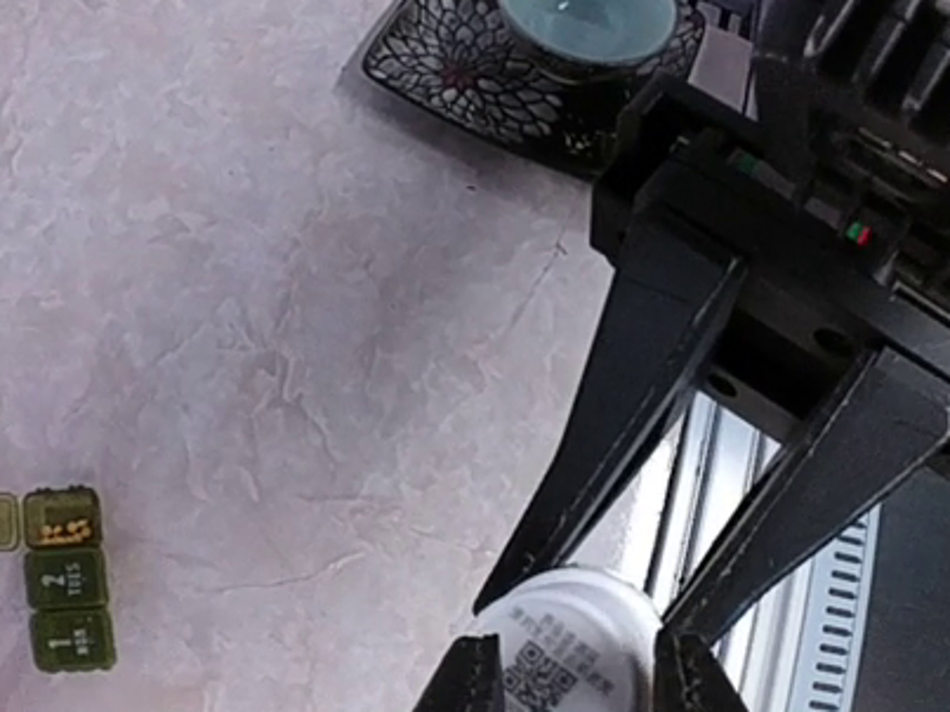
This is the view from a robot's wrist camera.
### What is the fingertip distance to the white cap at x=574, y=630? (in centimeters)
0.5 centimeters

